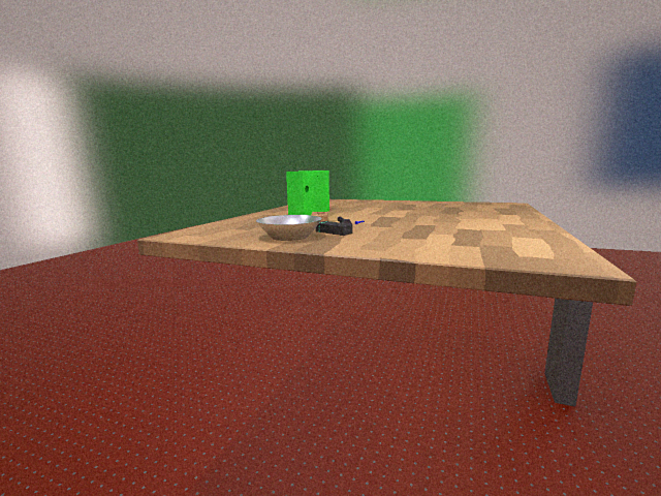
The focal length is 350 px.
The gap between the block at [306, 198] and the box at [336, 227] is 189 mm.
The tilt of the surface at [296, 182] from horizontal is 90°.
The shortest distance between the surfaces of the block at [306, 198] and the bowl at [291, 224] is 191 mm.
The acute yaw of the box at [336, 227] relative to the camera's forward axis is 48°.
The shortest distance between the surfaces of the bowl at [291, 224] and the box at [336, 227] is 13 mm.
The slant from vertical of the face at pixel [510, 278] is 0°.
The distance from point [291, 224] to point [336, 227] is 100 mm.
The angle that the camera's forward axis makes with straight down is 77°.
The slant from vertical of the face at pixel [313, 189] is 0°.
